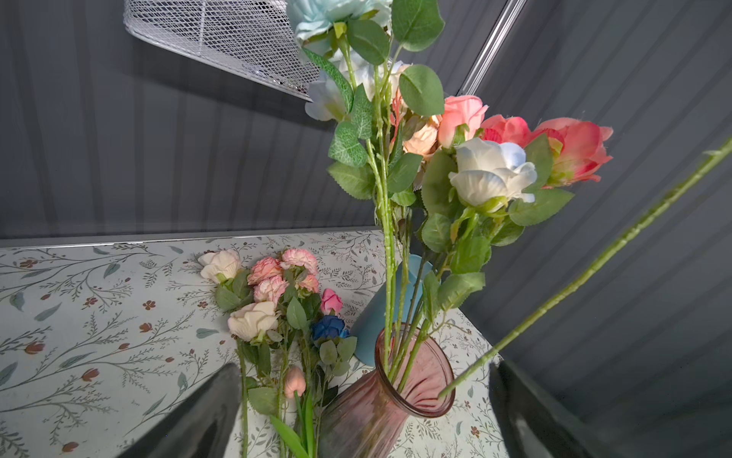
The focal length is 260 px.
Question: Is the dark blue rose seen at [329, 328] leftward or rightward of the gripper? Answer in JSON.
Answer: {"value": "left"}

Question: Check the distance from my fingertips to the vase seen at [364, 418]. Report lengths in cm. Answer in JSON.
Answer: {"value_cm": 26.0}

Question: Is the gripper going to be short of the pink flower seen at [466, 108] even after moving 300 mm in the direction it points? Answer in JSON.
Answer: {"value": false}

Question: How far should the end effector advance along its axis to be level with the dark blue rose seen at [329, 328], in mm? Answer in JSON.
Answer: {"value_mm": 267}

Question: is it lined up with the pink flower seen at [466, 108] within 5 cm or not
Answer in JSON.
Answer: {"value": false}

